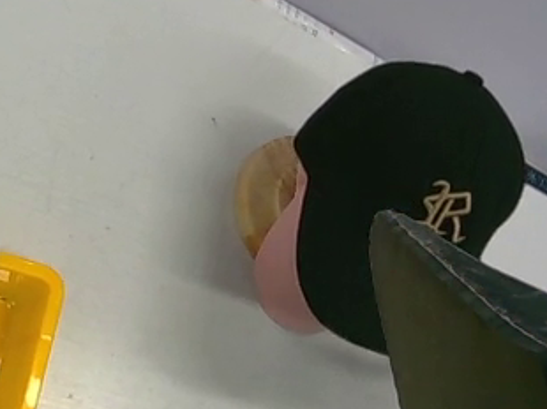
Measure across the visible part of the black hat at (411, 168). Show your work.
Actual span ≈ 20.6 cm
Edge pixels: (300, 282), (488, 91)
Apparent span = √((488 − 300)² + (282 − 91)²) = 268 px
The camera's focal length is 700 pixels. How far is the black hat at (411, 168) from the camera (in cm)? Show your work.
Depth = focal length × actual span / apparent span = 700 × 20.6 / 268 = 53.8 cm
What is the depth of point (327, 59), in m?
0.814
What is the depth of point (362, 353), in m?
0.689
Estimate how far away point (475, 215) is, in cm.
49.8
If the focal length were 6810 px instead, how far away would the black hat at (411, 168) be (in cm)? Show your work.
Depth = focal length × actual span / apparent span = 6810 × 20.6 / 268 = 523.5 cm
